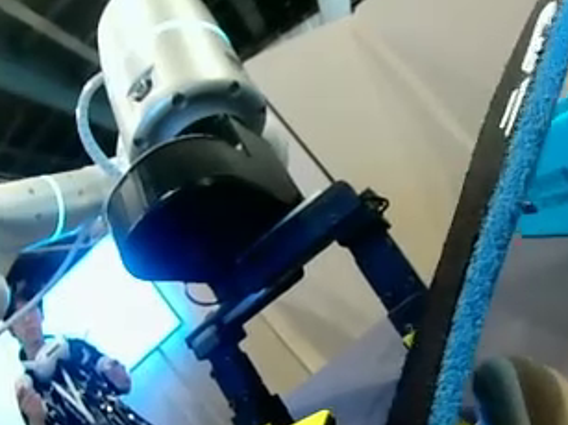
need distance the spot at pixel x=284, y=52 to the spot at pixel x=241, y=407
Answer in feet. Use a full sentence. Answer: The actual distance between the spot at pixel x=284, y=52 and the spot at pixel x=241, y=407 is close to 6ft.
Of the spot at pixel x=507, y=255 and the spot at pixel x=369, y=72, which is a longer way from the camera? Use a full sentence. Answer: When the spot at pixel x=507, y=255 and the spot at pixel x=369, y=72 are compared by camera distance, the farther is the spot at pixel x=369, y=72.
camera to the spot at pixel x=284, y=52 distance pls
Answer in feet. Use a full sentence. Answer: The depth of the spot at pixel x=284, y=52 is 6ft.
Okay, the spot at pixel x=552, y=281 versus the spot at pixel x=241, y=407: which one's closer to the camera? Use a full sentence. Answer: Measured from the camera, the closer of the spot at pixel x=552, y=281 and the spot at pixel x=241, y=407 is the spot at pixel x=241, y=407.
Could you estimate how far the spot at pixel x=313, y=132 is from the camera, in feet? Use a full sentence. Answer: The z-distance from the camera to the spot at pixel x=313, y=132 is 5ft.
